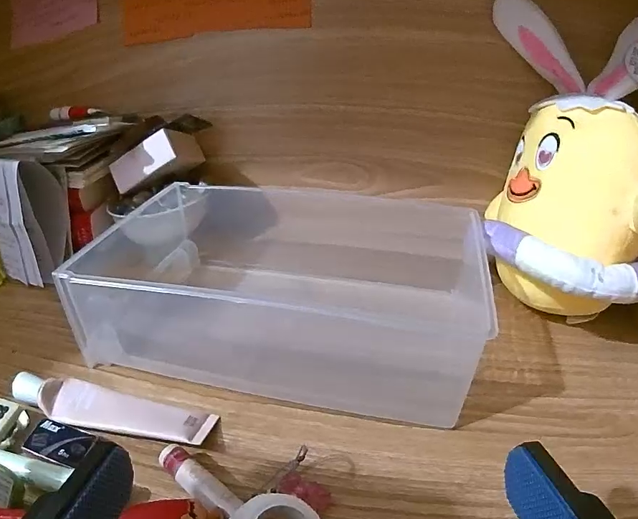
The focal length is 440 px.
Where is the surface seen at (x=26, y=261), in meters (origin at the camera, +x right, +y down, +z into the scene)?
(-0.286, -0.008, 0.368)

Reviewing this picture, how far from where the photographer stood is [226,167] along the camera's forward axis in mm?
465

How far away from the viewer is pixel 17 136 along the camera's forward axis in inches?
15.19

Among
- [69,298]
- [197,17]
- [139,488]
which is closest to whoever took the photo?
[139,488]

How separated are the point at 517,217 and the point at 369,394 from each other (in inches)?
6.86

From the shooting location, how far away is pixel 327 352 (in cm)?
22.4

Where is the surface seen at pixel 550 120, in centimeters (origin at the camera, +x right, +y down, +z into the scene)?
(17.2, -10.9, 28.9)

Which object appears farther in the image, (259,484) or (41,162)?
(41,162)

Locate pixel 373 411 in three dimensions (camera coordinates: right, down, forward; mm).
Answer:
(31, 85, 239)

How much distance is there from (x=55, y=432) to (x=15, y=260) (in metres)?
0.245

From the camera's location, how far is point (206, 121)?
440 millimetres

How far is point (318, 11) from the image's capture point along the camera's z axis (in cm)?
37.5

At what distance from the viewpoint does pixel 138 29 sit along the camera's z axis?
40.6cm

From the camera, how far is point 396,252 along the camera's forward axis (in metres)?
0.358

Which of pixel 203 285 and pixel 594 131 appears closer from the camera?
pixel 594 131

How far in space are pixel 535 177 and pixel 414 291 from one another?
0.447 ft

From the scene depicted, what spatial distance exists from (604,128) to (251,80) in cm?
32.2

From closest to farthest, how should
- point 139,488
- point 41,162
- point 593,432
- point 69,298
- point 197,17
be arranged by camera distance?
1. point 139,488
2. point 593,432
3. point 69,298
4. point 41,162
5. point 197,17

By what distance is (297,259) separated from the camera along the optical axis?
1.263ft

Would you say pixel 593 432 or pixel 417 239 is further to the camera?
pixel 417 239

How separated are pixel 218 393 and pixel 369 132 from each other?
0.939 ft

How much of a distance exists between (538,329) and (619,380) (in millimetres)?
78

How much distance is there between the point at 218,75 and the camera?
0.421 m
